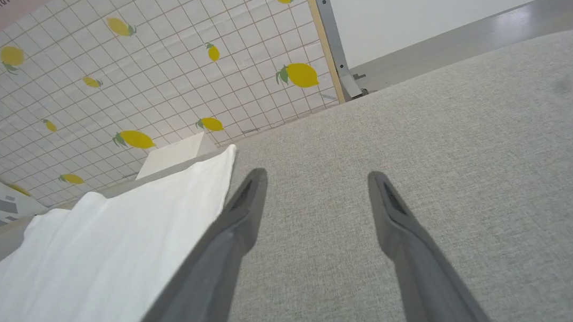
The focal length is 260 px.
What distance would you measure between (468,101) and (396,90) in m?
0.082

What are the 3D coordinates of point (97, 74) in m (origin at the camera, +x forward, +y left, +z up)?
(0.761, 0.533, 0.245)

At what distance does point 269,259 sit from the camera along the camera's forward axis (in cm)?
19.2

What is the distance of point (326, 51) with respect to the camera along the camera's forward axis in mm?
724

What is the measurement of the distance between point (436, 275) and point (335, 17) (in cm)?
93.1

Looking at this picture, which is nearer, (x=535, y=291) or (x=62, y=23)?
(x=535, y=291)

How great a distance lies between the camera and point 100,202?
13.84 inches

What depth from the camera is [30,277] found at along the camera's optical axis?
0.292 m

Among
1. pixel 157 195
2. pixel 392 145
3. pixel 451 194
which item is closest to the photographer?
pixel 451 194

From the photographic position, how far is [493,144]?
0.607 ft

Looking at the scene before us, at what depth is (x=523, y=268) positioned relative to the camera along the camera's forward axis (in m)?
0.126

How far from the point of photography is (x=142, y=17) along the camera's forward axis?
0.665 meters

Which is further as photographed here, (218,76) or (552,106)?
(218,76)

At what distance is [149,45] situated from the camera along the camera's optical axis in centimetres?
71.1

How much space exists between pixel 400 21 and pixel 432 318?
1005mm

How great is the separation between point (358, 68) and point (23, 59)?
1021mm

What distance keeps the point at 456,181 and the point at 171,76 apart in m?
0.791

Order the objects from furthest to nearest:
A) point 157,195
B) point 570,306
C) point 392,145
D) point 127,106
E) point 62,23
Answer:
1. point 127,106
2. point 62,23
3. point 157,195
4. point 392,145
5. point 570,306

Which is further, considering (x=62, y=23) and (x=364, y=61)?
(x=364, y=61)

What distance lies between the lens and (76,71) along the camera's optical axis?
29.64 inches

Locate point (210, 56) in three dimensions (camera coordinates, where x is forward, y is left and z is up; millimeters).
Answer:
(734, 210, 291)

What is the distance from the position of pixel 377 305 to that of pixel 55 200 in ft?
4.536

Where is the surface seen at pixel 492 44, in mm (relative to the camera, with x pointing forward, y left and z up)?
(827, -718, 405)
